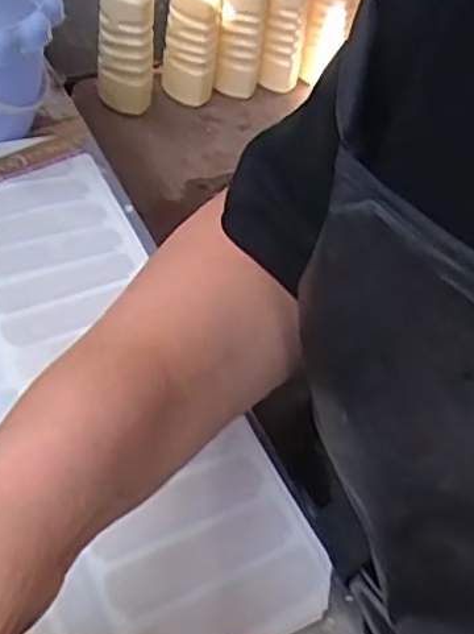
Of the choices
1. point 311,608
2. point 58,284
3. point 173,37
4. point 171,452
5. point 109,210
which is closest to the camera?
point 171,452

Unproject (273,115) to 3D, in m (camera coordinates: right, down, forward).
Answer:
(0.059, -0.328, 1.209)

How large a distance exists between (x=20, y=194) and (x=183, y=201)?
455 mm

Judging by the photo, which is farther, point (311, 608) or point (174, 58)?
point (174, 58)

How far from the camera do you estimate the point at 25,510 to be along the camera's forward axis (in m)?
0.218

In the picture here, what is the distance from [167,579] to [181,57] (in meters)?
0.914

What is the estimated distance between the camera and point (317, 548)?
39.0 centimetres

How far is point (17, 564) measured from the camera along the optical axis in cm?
21.2

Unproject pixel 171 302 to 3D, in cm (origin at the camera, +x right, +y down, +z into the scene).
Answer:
(-2.7, -0.6, 31.0)

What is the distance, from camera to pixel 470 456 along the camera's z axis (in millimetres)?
244

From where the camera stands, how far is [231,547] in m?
0.389

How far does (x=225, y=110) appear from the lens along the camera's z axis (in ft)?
3.781

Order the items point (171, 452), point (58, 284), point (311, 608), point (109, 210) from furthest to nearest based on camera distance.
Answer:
point (109, 210)
point (58, 284)
point (311, 608)
point (171, 452)

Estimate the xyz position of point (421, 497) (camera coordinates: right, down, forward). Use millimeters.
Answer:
(63, 61, 264)

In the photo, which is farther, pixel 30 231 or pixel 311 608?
pixel 30 231

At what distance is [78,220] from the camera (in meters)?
0.544

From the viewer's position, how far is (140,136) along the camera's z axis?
1.093 meters

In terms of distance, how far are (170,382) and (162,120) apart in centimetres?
89.6

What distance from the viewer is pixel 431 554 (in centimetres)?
27.0

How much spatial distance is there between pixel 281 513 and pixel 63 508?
193 mm

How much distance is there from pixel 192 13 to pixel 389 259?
0.937m

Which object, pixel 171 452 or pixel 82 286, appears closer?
pixel 171 452

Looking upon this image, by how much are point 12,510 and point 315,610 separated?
0.682ft
